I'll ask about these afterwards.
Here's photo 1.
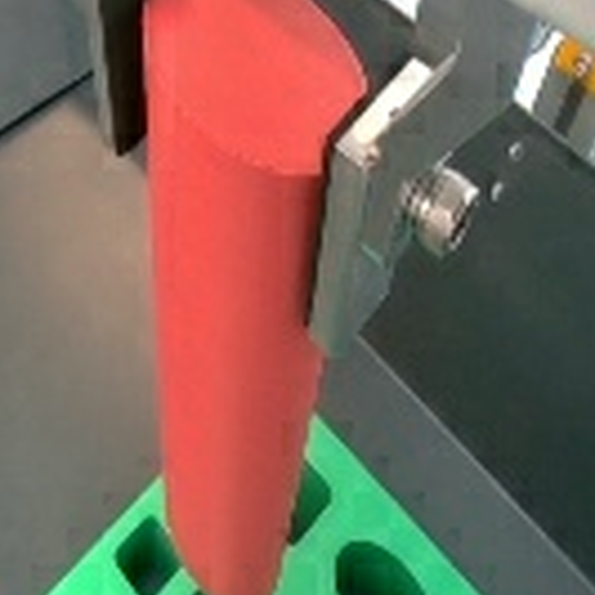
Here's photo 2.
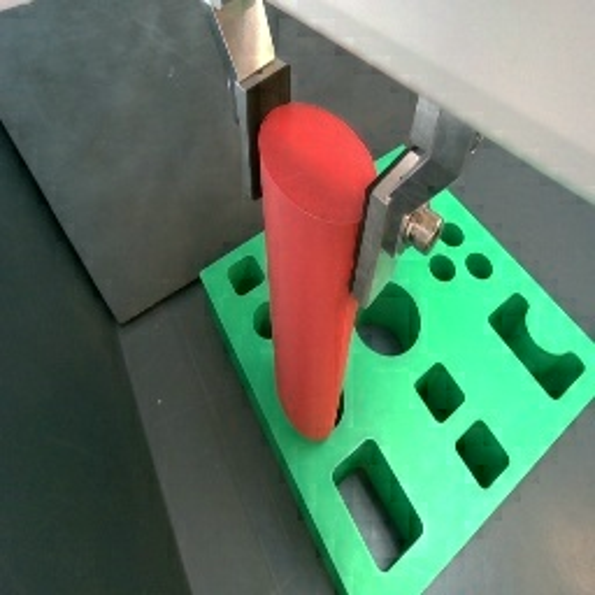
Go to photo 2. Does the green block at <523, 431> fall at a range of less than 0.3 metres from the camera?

Yes.

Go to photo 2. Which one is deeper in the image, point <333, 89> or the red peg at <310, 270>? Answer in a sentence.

Of the red peg at <310, 270> and point <333, 89>, the one farther from the camera is point <333, 89>.

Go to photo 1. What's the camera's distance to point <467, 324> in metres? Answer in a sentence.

Point <467, 324> has a depth from the camera of 0.43 metres.

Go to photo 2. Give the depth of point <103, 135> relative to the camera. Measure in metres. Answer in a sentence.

The camera sees point <103, 135> at a depth of 0.30 metres.

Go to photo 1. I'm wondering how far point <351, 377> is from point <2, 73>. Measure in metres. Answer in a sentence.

Taking depth into account, point <2, 73> and point <351, 377> are 0.32 metres apart.

